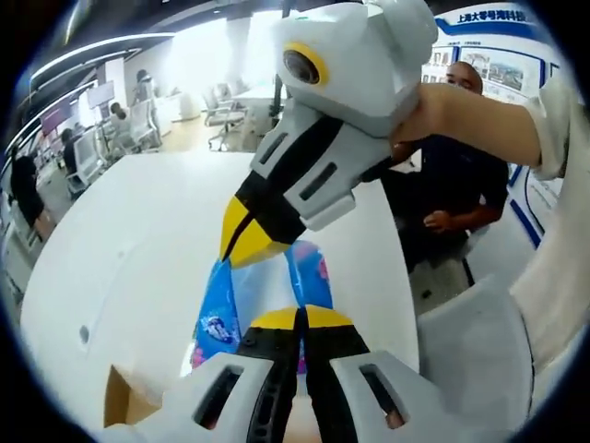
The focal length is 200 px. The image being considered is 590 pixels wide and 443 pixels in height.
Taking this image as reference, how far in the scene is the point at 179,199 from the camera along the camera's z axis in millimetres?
428

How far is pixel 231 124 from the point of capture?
94.12 inches

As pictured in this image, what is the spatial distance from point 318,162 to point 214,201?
390mm

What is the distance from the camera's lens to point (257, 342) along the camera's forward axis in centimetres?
6.6

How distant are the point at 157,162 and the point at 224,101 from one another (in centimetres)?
240.8

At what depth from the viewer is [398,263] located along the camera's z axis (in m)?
0.341

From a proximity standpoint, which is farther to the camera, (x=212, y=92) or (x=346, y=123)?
(x=212, y=92)

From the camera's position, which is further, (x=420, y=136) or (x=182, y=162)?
(x=182, y=162)

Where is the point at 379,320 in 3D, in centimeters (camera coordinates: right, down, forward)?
(12.1, 15.8, 25.8)

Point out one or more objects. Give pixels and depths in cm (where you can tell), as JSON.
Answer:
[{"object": "white table", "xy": [138, 249], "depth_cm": 30.3}, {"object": "grey chair", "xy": [470, 341]}, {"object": "seated person", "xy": [461, 185], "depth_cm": 61.2}, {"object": "box", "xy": [124, 406]}]

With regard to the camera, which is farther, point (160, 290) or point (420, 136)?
point (160, 290)

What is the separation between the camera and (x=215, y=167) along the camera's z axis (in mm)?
547

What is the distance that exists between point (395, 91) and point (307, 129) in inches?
2.51

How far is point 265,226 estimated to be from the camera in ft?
0.373

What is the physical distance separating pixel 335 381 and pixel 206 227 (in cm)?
38.7

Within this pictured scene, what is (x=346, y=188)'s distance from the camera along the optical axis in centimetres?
9.9

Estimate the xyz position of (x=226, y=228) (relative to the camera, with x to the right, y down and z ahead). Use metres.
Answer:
(-0.053, 0.006, 0.129)

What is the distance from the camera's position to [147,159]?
1.979ft
